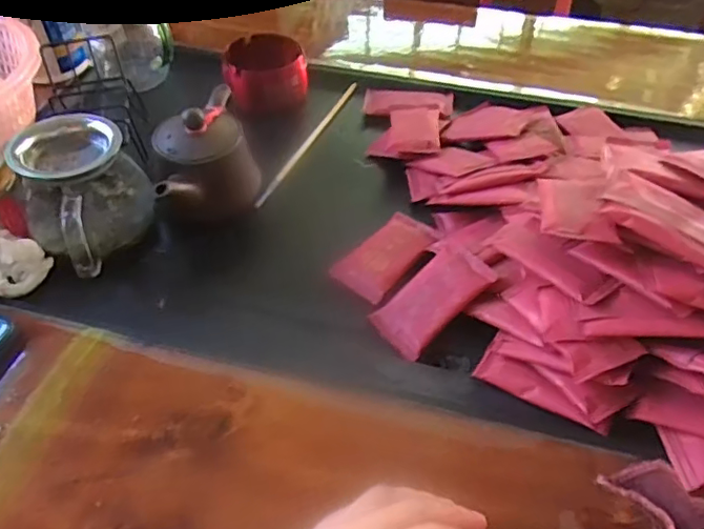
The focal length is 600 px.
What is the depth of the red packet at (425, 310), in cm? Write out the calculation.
Edges: (389, 344), (477, 256)
Actual size ~ 9.2 cm
Size in the image = sqrt((477 - 389)**2 + (344 - 256)**2) = 124 px
Depth = focal length * actual size / size in the image = 600 * 9.2 / 124 = 44.5 cm
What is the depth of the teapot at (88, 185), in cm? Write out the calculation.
Edges: (16, 135), (100, 274)
Actual size ~ 12.6 cm
Size in the image = sqrt((100 - 16)**2 + (274 - 135)**2) = 162 px
Depth = focal length * actual size / size in the image = 600 * 12.6 / 162 = 46.7 cm
